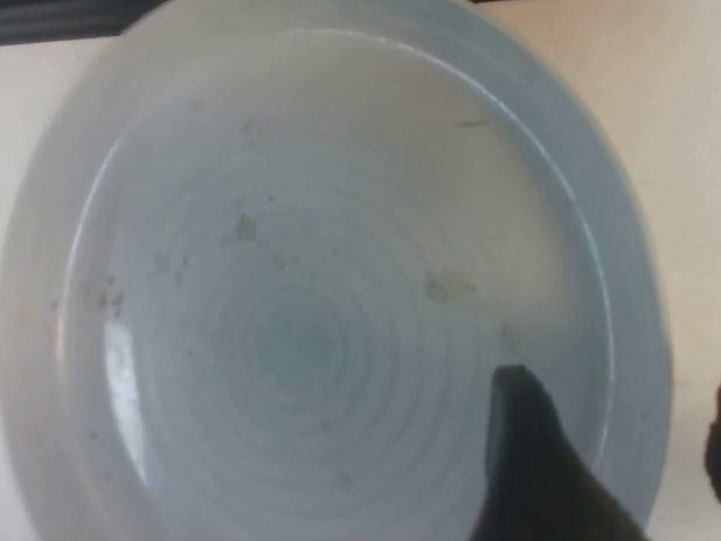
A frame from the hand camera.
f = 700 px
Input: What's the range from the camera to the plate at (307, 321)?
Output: Looks like 19.8 cm.
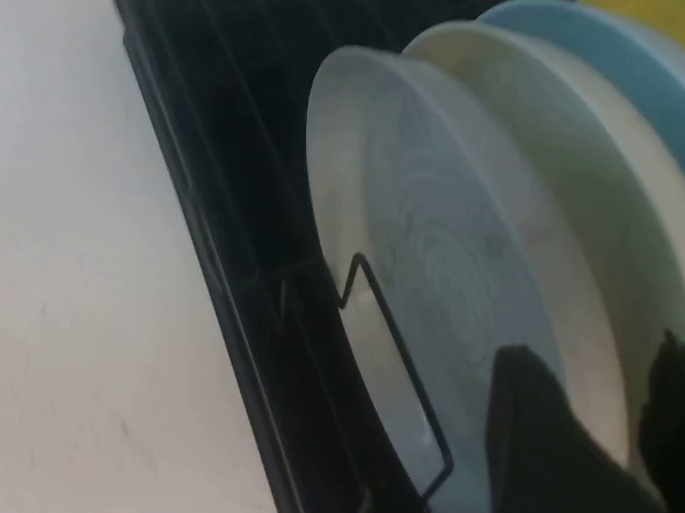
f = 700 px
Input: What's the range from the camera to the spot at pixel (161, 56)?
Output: Looks like 38.9 cm.
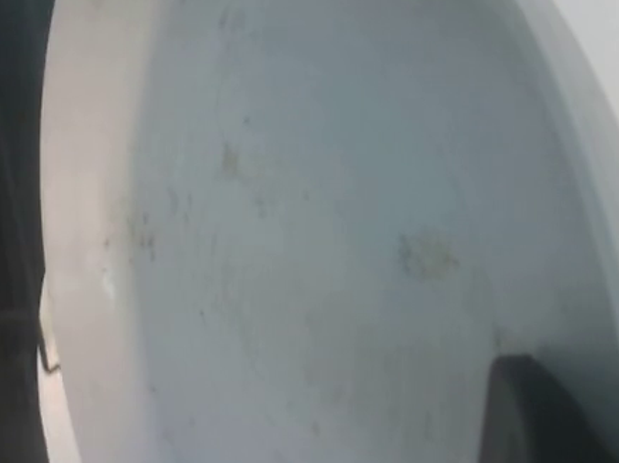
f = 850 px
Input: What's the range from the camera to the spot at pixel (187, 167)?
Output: Looks like 20.4 cm.
